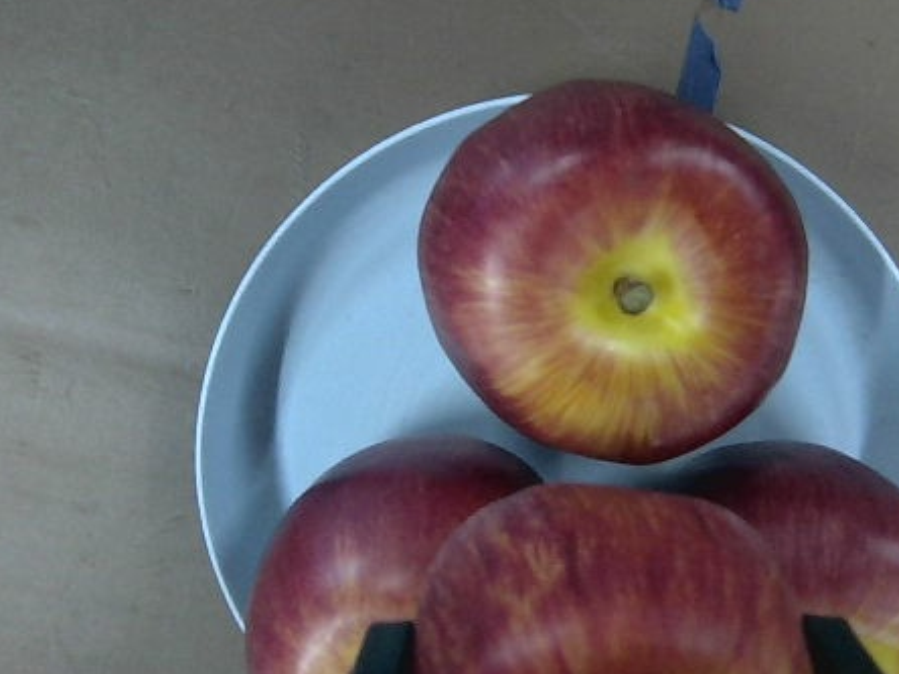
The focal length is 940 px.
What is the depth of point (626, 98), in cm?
17.8
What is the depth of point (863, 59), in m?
0.229
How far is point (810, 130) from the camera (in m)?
0.232
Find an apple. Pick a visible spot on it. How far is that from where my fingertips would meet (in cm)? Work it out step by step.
Where the fingertips would meet: at (608, 671), depth ≈ 16.0 cm
Apple: at (616, 243), depth ≈ 16.8 cm
Forward = object depth − fingertip depth = 16.8 − 16.0 = 0.8 cm
Right of the fingertips ≈ 0.2 cm
Down from the fingertips ≈ -7.4 cm
Straight-line distance = √(forward² + right² + down²) = √(0.8² + 0.2² + (-7.4)²) = 7.4 cm
